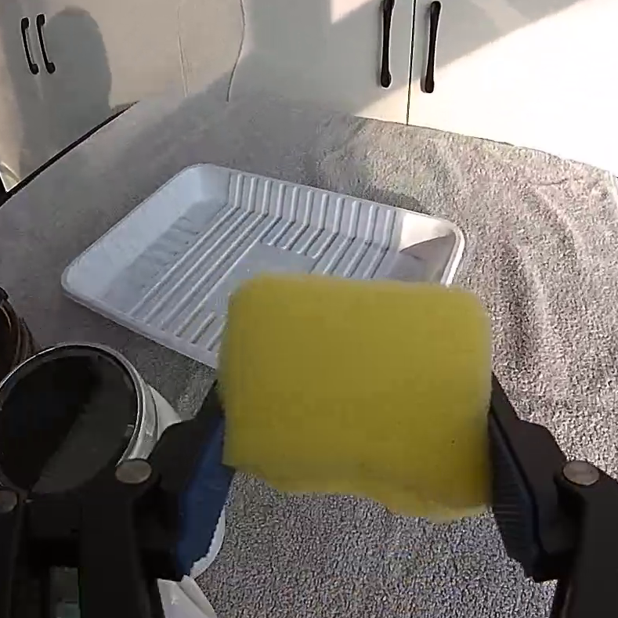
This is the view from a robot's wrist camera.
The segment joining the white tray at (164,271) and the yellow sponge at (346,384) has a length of 13 inches.
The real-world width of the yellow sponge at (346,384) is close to 2 inches.
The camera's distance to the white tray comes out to 15 inches.
